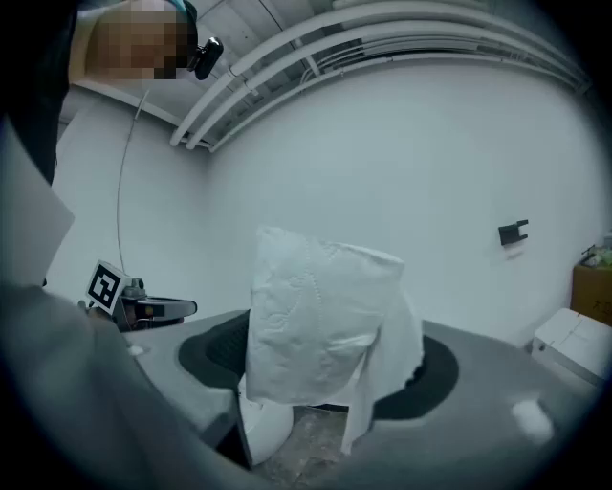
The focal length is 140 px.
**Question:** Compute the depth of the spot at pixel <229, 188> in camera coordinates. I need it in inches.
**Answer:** About 46.5 in.

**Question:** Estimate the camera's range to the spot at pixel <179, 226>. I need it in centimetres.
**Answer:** About 103.7 cm.

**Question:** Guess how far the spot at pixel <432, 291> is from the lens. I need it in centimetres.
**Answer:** About 56.2 cm.

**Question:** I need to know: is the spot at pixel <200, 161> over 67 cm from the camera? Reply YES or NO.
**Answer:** YES.

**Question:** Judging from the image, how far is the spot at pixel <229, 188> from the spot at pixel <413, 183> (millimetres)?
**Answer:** About 1390 mm.

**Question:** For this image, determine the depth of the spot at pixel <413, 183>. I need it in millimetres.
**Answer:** About 624 mm.

